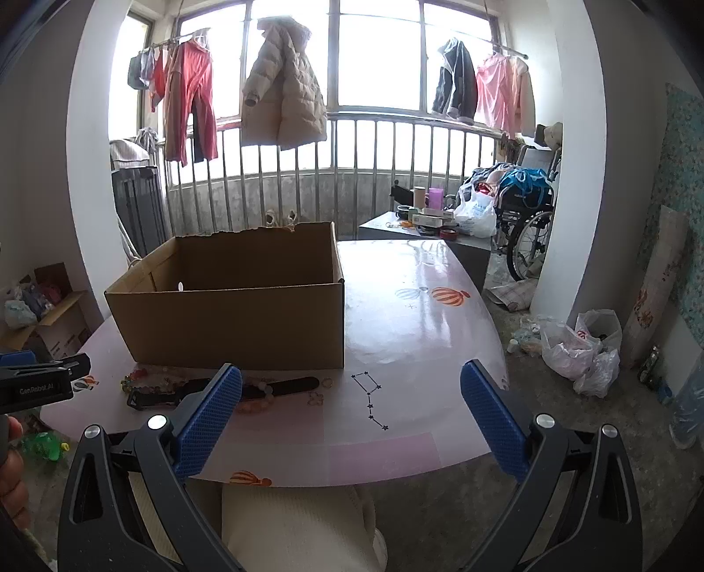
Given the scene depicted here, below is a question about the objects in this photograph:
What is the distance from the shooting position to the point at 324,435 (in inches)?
8.91

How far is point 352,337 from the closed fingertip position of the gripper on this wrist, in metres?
0.23

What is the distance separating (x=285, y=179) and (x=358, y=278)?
172.2cm

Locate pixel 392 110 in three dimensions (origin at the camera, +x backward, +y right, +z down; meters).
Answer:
(-1.810, 0.354, -1.453)

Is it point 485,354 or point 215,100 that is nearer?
point 485,354

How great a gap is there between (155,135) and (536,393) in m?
2.96

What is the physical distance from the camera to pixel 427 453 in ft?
0.67

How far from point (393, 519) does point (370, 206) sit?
79.15 inches

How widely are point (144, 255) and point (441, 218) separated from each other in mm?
1541

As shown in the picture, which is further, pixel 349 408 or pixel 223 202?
pixel 223 202

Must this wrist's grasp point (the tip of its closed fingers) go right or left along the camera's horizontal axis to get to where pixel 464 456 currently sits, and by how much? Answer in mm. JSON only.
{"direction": "right", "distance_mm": 104}

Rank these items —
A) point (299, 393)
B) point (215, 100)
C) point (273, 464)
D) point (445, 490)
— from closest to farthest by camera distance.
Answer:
point (273, 464)
point (299, 393)
point (445, 490)
point (215, 100)

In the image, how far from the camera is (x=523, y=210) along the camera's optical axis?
123.8cm

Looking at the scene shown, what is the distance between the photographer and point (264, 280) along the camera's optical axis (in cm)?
47.4

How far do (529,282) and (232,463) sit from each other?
1.61 m

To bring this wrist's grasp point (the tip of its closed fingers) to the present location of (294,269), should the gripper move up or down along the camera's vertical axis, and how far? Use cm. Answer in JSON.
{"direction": "up", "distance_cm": 7.5}

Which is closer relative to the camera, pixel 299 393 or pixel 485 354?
pixel 299 393

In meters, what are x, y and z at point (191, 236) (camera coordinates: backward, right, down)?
(-0.423, -0.282, -0.098)

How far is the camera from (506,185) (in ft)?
4.05

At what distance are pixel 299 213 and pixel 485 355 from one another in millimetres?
1975

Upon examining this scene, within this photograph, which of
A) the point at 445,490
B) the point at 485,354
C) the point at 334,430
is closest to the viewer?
the point at 334,430

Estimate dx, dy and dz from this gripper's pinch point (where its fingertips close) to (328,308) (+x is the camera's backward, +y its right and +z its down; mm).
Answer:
(-131, -20, -21)

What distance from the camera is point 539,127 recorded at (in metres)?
1.30

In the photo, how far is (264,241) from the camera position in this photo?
0.44 metres

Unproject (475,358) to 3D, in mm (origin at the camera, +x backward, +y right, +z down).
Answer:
(-314, 164, 85)

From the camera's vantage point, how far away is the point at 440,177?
1.96 m

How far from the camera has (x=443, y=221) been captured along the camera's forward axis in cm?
103.1
